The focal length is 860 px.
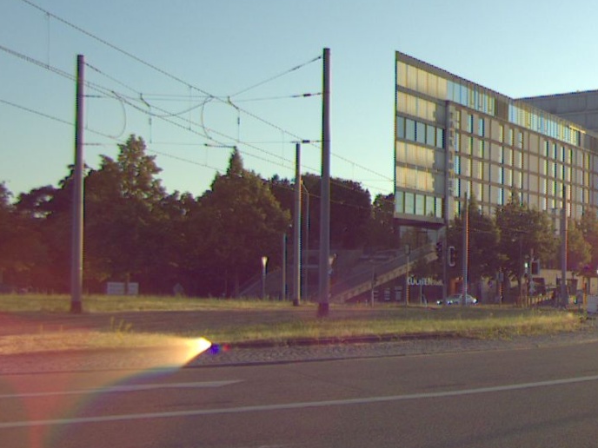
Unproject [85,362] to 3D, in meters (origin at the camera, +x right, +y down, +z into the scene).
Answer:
(-2.93, 1.93, 13.33)

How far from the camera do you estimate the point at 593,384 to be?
10.6 meters

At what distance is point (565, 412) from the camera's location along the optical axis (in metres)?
8.56

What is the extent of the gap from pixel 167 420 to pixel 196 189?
68626 millimetres

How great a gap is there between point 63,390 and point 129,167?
67194mm

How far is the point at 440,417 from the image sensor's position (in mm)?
8446

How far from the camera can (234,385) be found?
10794mm

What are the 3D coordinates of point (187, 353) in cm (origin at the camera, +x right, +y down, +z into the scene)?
(-167, 197, 1423)

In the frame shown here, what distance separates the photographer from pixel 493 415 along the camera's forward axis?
27.7 feet

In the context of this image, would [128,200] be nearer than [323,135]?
No

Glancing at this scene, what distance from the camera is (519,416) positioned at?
8.35 metres

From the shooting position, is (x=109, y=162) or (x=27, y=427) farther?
(x=109, y=162)

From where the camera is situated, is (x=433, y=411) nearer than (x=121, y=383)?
Yes

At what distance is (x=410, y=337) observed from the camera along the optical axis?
57.7 feet

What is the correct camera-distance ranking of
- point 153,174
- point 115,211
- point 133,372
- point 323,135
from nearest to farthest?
1. point 133,372
2. point 323,135
3. point 115,211
4. point 153,174

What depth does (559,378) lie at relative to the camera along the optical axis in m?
11.3

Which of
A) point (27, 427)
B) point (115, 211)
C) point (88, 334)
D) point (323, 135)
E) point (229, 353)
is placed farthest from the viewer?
point (115, 211)

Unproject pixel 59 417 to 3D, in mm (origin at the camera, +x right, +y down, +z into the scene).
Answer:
(-2218, 1804, 9003)

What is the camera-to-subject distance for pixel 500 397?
9757 millimetres

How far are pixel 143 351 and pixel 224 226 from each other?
61509mm

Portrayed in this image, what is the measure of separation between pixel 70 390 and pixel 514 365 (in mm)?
6244

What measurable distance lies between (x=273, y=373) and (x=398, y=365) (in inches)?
83.4

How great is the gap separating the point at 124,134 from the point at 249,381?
68029 millimetres
